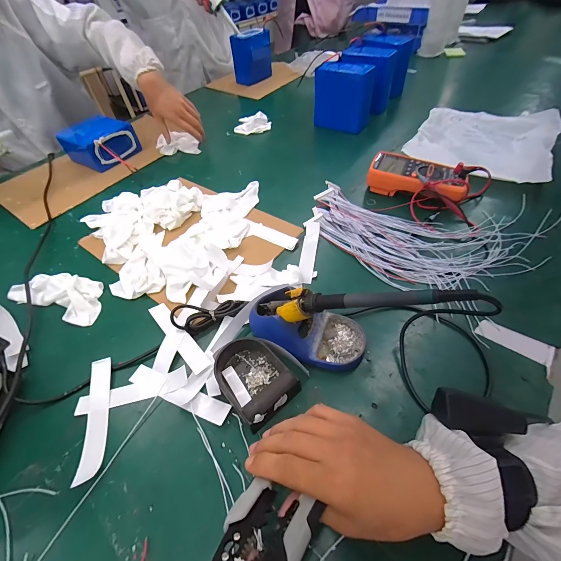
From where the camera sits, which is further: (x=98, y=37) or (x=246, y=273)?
(x=98, y=37)

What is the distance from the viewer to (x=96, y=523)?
0.966 feet

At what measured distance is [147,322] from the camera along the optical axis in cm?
44.8

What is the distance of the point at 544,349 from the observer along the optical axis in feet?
1.198

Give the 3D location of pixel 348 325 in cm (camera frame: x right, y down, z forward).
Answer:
(9.4, 6.3, 40.2)

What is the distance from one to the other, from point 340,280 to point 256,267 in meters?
0.140

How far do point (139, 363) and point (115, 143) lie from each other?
618 mm

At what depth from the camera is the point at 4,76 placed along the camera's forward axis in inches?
29.24

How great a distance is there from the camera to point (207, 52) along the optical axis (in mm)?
1060

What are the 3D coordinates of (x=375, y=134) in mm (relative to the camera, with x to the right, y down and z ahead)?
(270, -417, 819)

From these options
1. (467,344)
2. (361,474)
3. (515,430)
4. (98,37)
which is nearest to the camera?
(361,474)

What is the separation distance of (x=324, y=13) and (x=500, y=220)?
129.1cm

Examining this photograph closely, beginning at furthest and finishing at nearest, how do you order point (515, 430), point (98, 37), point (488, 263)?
point (98, 37)
point (488, 263)
point (515, 430)

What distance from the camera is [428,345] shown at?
15.13 inches

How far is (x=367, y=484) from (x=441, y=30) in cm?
133.2

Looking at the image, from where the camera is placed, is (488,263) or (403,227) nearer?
(488,263)

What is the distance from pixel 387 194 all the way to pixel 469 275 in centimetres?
23.6

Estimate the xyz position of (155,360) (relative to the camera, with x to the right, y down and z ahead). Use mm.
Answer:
(-172, 110, 400)

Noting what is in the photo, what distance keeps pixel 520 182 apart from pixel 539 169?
0.052 metres

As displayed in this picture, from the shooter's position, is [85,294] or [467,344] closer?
[467,344]

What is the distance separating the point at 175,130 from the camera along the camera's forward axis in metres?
0.826

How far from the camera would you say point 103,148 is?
0.697m

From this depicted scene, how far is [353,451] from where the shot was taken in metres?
0.234
